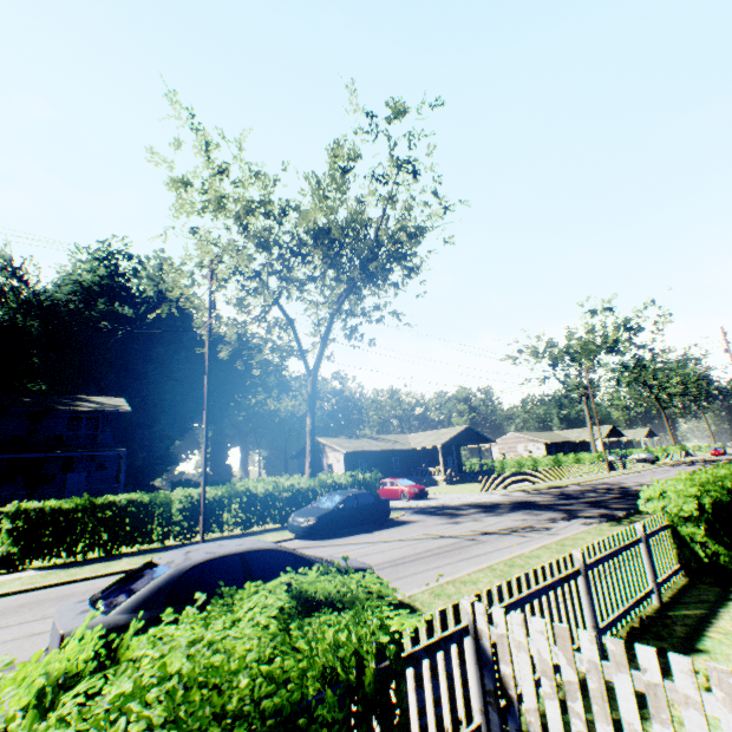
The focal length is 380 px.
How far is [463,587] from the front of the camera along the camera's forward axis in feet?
25.7

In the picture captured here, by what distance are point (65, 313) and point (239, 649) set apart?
6452cm

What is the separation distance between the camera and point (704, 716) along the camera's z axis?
2.38 metres

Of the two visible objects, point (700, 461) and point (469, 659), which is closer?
point (469, 659)

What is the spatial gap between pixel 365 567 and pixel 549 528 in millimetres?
10170

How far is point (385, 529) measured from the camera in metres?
16.2

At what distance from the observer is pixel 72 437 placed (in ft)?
110

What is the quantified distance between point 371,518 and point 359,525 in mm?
718

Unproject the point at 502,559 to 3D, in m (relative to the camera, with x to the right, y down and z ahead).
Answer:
(3.52, 4.99, 9.77)

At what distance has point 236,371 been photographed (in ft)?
178

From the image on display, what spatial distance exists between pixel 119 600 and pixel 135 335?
5422cm

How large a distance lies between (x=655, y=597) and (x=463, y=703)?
17.0 feet

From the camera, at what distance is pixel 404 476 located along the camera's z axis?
45.7 metres

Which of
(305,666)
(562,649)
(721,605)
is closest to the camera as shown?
(305,666)

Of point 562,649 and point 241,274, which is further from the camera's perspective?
point 241,274

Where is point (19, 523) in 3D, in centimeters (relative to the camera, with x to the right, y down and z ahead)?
(-1224, 557, 1324)

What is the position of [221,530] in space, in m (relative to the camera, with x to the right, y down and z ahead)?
(-6.57, 7.48, 17.09)

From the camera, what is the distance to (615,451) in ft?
234

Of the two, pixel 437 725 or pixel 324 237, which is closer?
pixel 437 725

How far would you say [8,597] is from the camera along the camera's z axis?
32.8ft

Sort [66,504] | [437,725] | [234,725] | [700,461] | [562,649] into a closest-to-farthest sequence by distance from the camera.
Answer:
[234,725] < [562,649] < [437,725] < [66,504] < [700,461]

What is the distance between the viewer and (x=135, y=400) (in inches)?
1856

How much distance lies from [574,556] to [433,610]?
2.77 m
